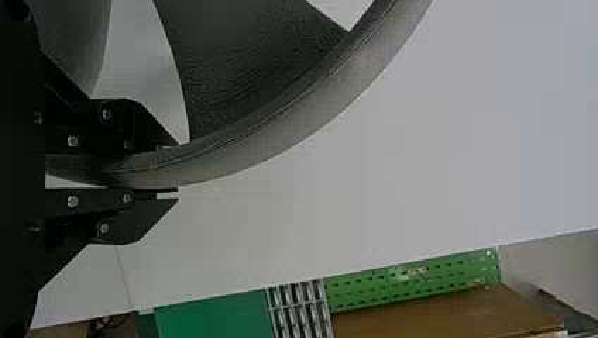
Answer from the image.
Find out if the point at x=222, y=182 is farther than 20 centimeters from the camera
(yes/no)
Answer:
Yes
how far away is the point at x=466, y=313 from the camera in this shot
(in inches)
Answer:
47.8 inches
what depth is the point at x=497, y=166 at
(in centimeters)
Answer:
37.6 centimeters
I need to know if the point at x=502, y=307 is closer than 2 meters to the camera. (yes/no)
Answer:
Yes
